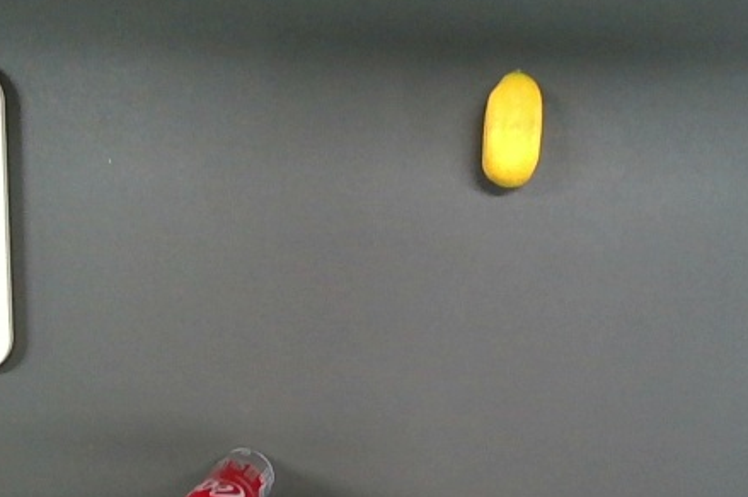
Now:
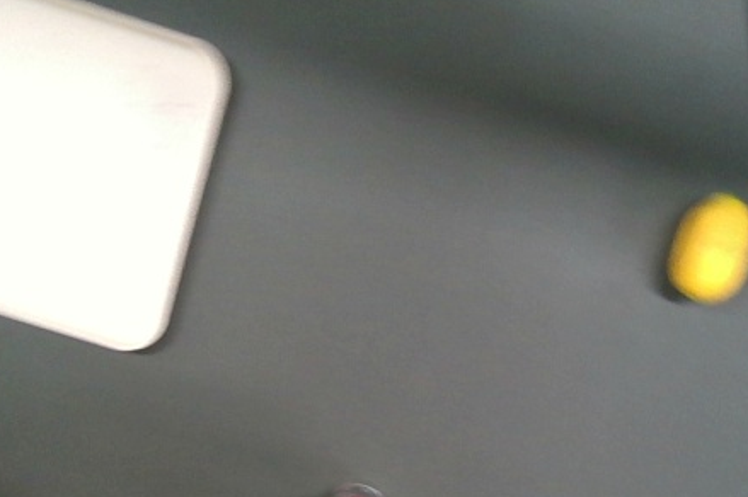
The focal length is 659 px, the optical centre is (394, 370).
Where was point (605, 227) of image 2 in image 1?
[408, 137]
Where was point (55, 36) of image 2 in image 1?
out of view
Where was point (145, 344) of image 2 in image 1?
[0, 362]
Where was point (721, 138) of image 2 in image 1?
[499, 19]
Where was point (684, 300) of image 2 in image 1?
[502, 191]
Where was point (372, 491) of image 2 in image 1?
[248, 452]
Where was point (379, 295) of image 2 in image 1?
[206, 260]
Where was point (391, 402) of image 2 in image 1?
[247, 362]
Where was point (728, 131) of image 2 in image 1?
[504, 10]
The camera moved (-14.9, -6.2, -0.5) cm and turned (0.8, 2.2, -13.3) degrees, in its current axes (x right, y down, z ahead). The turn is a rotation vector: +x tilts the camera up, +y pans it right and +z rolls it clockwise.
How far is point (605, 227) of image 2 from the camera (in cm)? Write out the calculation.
Match in image 1: (408, 137)
Lens distortion: small
With the camera's turn undone = (408, 137) rotated by (-0.8, -2.2, 13.3) degrees = (435, 154)
Shift in x = 435 − 605 = -170 px
Pixels from centre = 435 − 394 = 41 px
Depth = (focal length × move right − pixels from centre × move ahead) / shift = (659 × (-14.9) − 41 × (-0.5)) / (-170) = (-9819.1 − (-20.5)) / (-170) = -9798.6 / (-170) = 57.6 cm
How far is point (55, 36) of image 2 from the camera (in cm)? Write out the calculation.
Match in image 1: out of view, so can't triangulate
Depth by eye ≈ 54.5 cm
